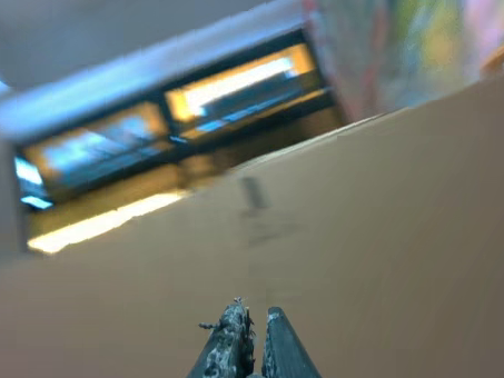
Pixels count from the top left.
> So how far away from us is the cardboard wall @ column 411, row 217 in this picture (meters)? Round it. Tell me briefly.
About 0.6 meters from the camera.
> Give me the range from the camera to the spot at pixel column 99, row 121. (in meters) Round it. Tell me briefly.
Maybe 3.0 meters.
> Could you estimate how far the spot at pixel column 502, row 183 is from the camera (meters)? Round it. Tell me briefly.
Maybe 0.6 meters.
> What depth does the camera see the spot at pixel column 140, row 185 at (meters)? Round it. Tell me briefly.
It's roughly 2.9 meters from the lens.
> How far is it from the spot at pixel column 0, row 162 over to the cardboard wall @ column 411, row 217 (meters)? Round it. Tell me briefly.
I get 3.2 meters.
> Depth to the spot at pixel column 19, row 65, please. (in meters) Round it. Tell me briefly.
It's about 2.7 meters away.
